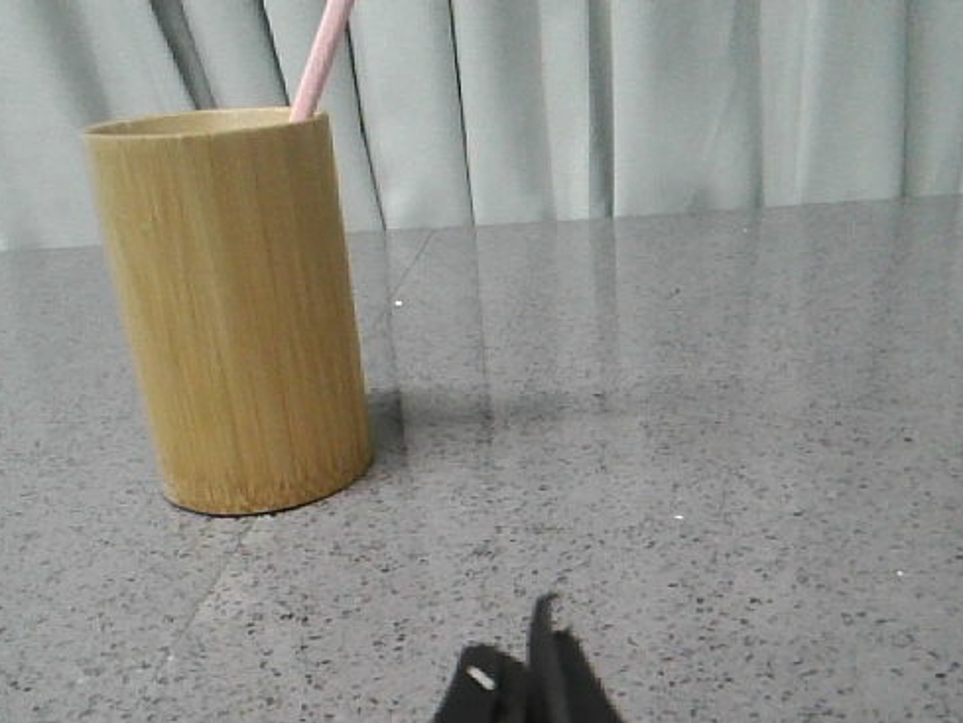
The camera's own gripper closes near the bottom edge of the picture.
What do the fingertips have to move, sideways, up/down and forward/back, to reach the chopstick @ 323,56 (centimeters)? Answer in a sentence.
It's 6.3 cm to the left, 7.9 cm up and 23.9 cm forward.

Must the jaws be moved left so they line up with the bamboo holder @ 235,312?
Yes.

the depth at the bamboo holder @ 235,312 (centimeters)? Tell me briefly.
Around 31.6 cm.

